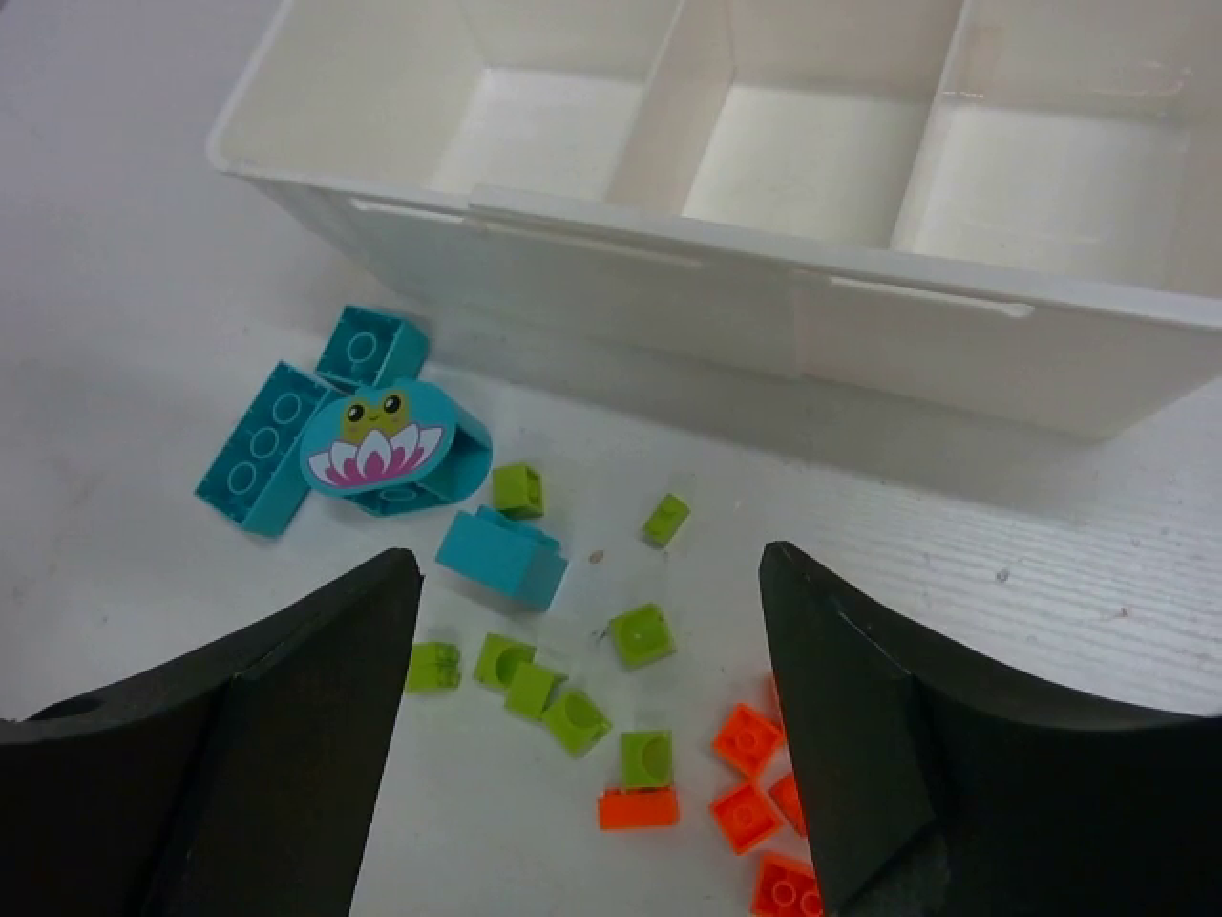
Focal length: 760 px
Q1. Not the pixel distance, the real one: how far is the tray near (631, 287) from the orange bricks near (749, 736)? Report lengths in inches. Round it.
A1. Around 5 in, point to point.

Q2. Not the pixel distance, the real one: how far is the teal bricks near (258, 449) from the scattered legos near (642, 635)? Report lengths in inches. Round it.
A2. Around 7 in, point to point.

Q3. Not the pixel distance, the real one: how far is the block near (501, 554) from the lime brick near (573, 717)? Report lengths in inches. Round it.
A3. Around 2 in, point to point.

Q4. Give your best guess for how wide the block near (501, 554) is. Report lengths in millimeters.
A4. Around 25 mm across.

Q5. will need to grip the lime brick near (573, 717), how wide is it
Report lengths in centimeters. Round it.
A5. Roughly 2 cm.

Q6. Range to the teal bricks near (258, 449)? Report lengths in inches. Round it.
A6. I'd estimate 12 in.

